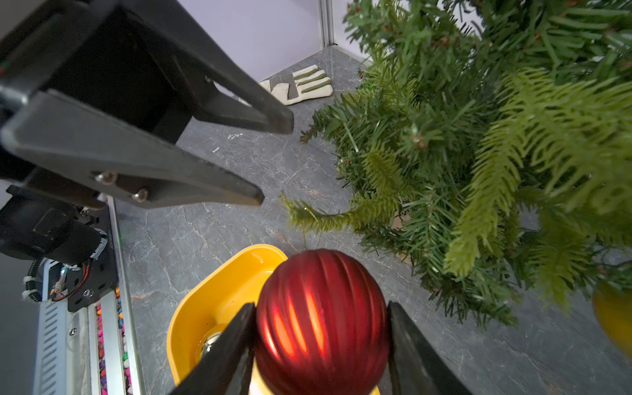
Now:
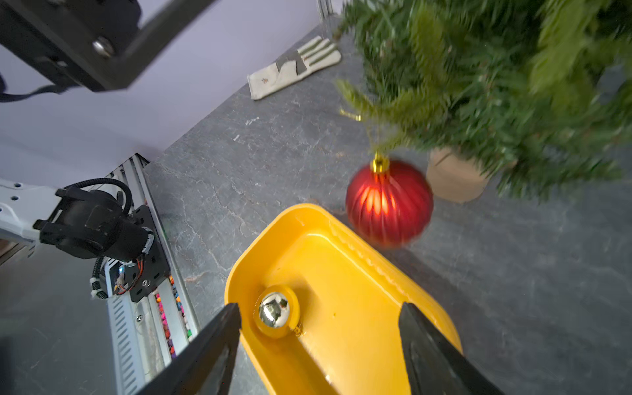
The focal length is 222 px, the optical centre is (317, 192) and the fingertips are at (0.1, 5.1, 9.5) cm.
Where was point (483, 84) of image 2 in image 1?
[428, 203]
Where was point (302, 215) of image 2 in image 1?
[262, 253]
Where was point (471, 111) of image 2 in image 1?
[414, 227]
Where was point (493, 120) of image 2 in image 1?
[428, 244]
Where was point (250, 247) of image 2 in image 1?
[205, 280]
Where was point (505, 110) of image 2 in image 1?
[440, 236]
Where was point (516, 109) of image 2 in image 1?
[447, 241]
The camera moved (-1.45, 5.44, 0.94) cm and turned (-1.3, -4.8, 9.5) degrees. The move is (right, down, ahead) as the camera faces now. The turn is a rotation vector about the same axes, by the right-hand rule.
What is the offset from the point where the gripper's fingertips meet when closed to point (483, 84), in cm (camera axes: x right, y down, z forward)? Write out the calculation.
Match in image 1: (428, 203)
Lens distortion: small, but non-square pixels can throw off triangulation
Depth: about 14.0 cm
Right of the camera: about 10.5 cm
Down from the camera: about -6.4 cm
Offset = (right, down, depth) - fingertips = (10.5, -6.4, 14.0) - (0.1, 5.1, 9.5) = (10.4, -11.5, 4.5) cm
Between the fingers? no
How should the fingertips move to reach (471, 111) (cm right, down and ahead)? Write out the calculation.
Match in image 1: (414, 227)
Lens distortion: small, but non-square pixels can throw off triangulation
Depth: about 14.3 cm
Right of the camera: about 10.0 cm
Down from the camera: about -4.9 cm
Offset = (right, down, depth) - fingertips = (10.0, -4.9, 14.3) - (0.1, 5.1, 9.5) = (9.9, -10.0, 4.8) cm
Between the fingers? no
